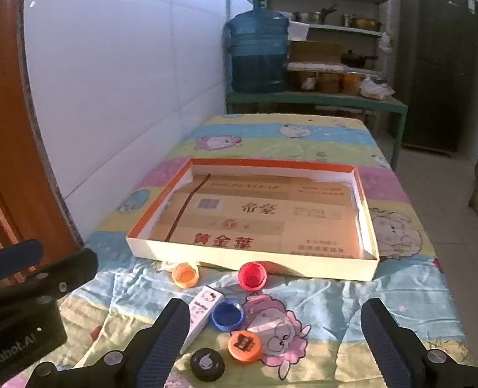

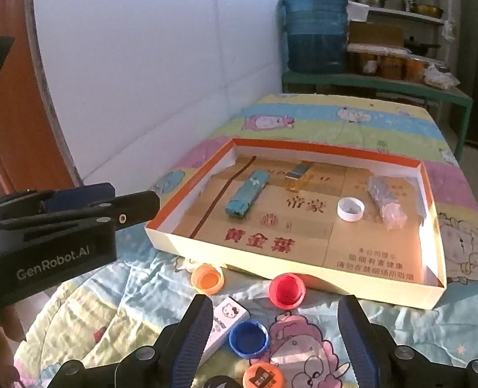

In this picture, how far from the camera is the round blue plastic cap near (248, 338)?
The camera depth at the round blue plastic cap near (248, 338) is 19.0 cm.
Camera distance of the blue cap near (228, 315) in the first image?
The blue cap near (228, 315) in the first image appears at a camera distance of 24.4 cm.
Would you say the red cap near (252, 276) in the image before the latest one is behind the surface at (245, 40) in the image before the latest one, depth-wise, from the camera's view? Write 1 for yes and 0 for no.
0
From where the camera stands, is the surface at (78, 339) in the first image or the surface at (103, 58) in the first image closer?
Of the surface at (78, 339) in the first image and the surface at (103, 58) in the first image, the camera is closer to the surface at (78, 339) in the first image.
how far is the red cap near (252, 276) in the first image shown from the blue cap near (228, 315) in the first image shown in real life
The blue cap near (228, 315) in the first image shown and the red cap near (252, 276) in the first image shown are 5.2 cm apart.
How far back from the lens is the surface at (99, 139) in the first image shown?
The surface at (99, 139) in the first image shown is at a depth of 40.1 cm.
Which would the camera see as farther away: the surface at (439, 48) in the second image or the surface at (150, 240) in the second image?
Out of the surface at (439, 48) in the second image and the surface at (150, 240) in the second image, the one further from the camera is the surface at (439, 48) in the second image.
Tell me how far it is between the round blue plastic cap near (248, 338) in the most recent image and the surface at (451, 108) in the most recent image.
The straight-line distance between the round blue plastic cap near (248, 338) in the most recent image and the surface at (451, 108) in the most recent image is 245.5 cm.
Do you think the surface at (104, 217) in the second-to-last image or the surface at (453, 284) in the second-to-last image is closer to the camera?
Looking at the surface at (104, 217) in the second-to-last image and the surface at (453, 284) in the second-to-last image, the camera sits closer to the surface at (104, 217) in the second-to-last image.
